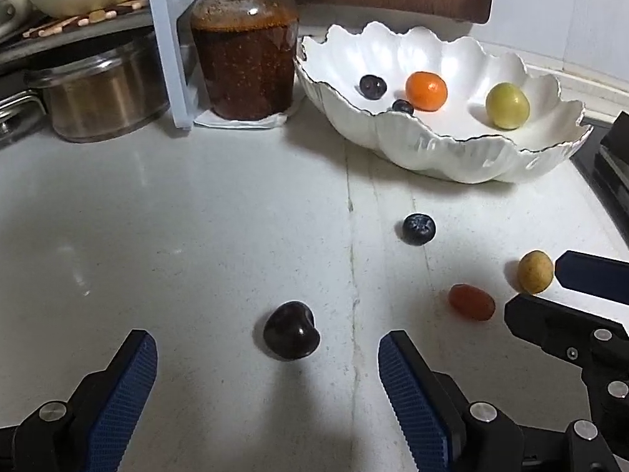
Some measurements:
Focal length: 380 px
Told to pick the object farther left in the photo, which should the robot choose: the dark fruit located at (290, 334) or the blueberry located at (419, 226)?
=> the dark fruit
Hit the yellow fruit located at (536, 272) from its right side, as seen in the image: would it move toward the picture's middle?
=> yes
If an outpainting tool extended the scene outward past the blueberry located at (419, 226), away from the dark fruit located at (290, 334), which border would grow, left or right?
=> right
A scan reads the image's pixels row by row starting from the top. Which does it reach first, the blueberry located at (419, 226) or the dark fruit located at (290, 334)?
=> the blueberry
